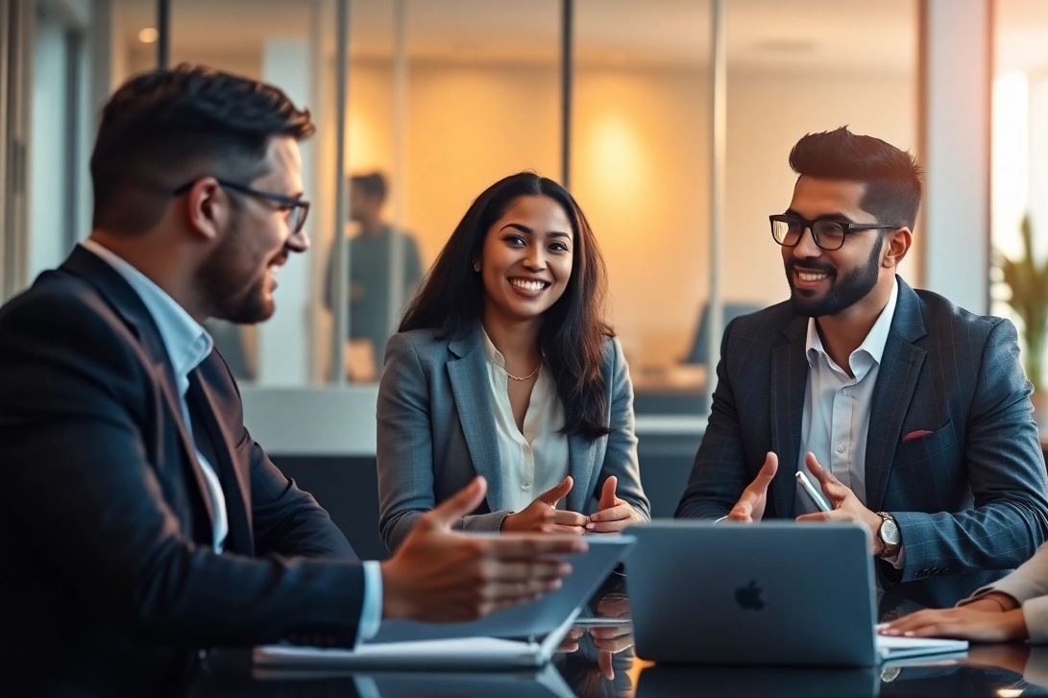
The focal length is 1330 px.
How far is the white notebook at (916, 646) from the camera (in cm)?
177.5
